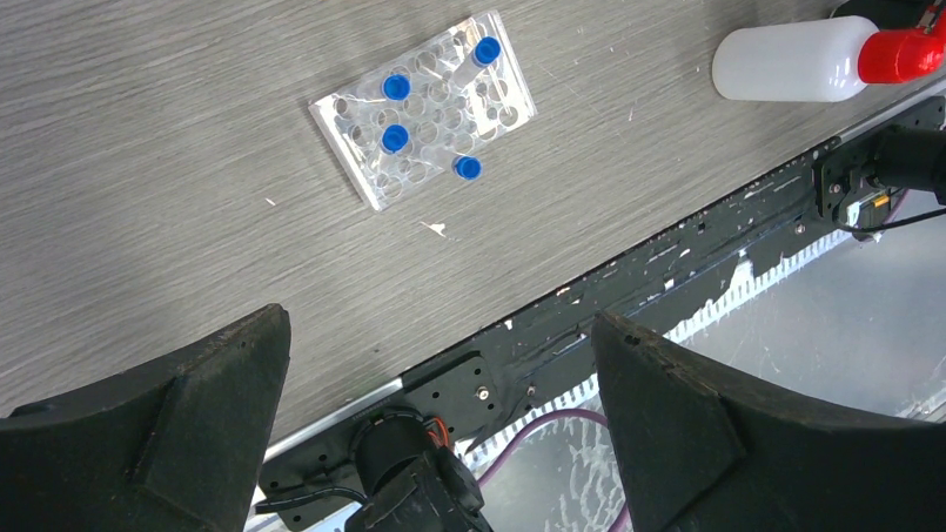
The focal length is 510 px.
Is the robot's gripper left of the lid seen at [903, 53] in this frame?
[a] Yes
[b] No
[a] Yes
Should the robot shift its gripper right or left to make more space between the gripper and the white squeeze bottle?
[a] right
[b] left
[b] left
